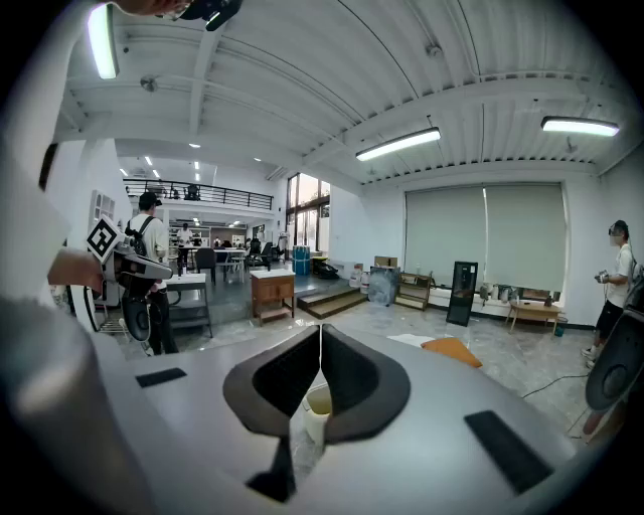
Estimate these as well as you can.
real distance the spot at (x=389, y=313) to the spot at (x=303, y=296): 1.66 m
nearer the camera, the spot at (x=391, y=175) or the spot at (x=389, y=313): the spot at (x=389, y=313)
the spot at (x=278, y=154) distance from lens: 2.26 m
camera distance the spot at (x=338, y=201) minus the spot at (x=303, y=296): 1.55 m
